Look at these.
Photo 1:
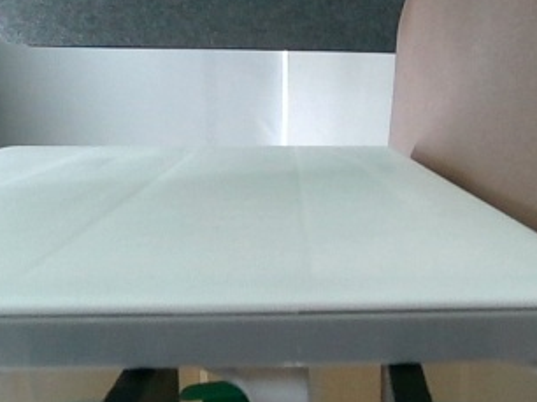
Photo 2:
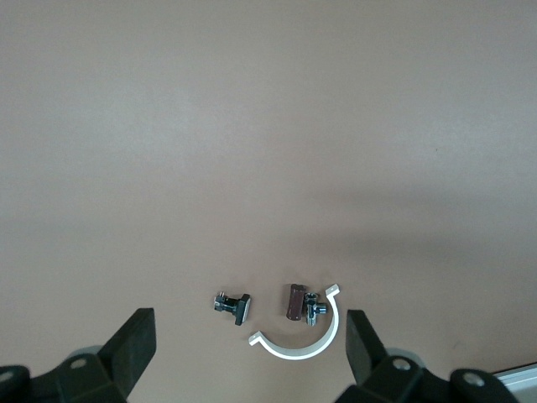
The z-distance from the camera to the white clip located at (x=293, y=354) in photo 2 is 0.621 metres.
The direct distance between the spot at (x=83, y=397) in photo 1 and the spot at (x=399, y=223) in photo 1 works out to 0.102 metres.
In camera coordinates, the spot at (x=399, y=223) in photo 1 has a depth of 0.210 metres.
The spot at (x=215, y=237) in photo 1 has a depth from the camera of 0.197 metres.
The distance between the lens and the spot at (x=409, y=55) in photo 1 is 0.490 metres.
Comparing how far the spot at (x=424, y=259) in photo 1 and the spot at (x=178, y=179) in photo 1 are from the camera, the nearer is the spot at (x=424, y=259) in photo 1.
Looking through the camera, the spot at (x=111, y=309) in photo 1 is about 0.138 metres away.
